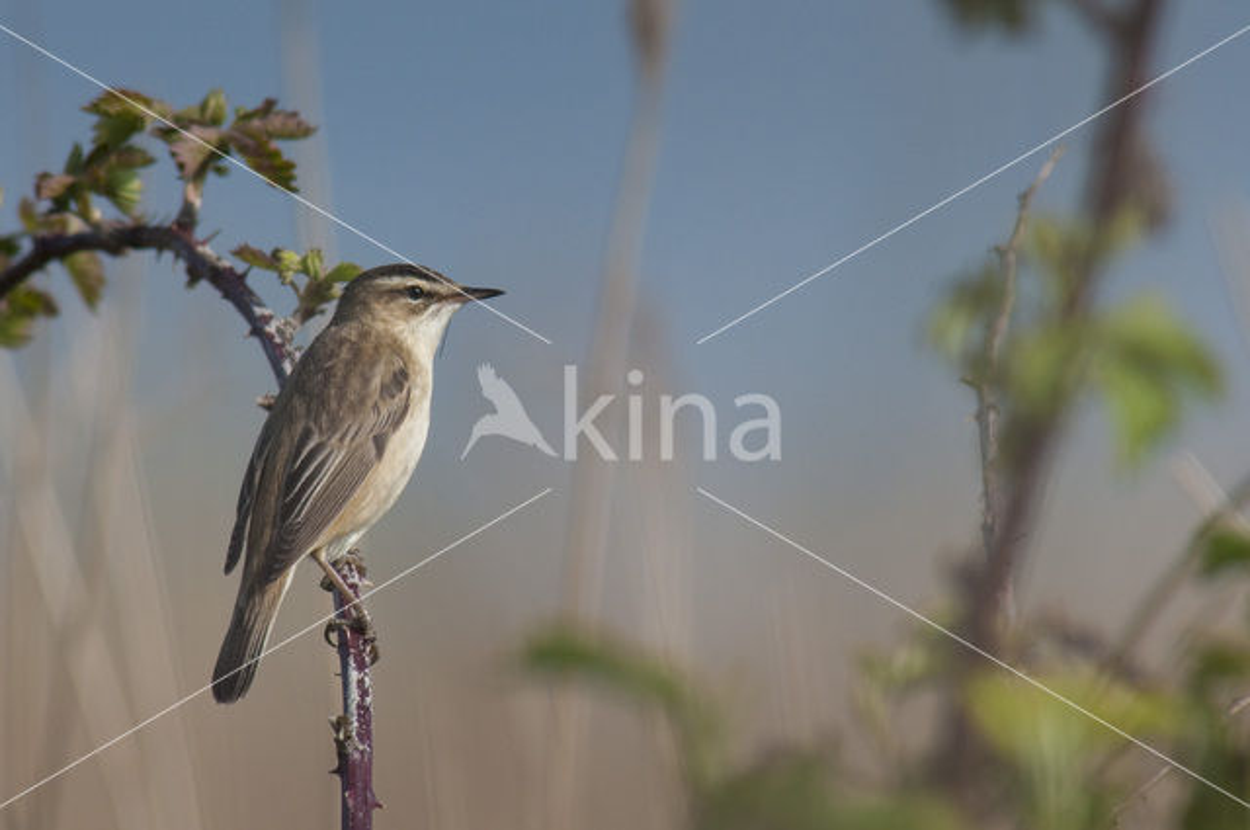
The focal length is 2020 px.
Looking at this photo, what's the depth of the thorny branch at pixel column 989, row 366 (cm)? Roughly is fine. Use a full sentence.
The z-distance from the camera to the thorny branch at pixel column 989, row 366 is 52 cm.
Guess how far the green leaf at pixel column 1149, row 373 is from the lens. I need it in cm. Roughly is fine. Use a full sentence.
The picture puts the green leaf at pixel column 1149, row 373 at a depth of 55 cm.
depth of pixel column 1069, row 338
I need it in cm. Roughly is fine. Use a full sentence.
The distance from the camera to pixel column 1069, row 338 is 52 cm.
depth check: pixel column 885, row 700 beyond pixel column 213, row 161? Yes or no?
No.
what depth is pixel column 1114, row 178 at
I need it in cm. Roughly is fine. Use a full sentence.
From the viewpoint of this photo, pixel column 1114, row 178 is 49 cm away.
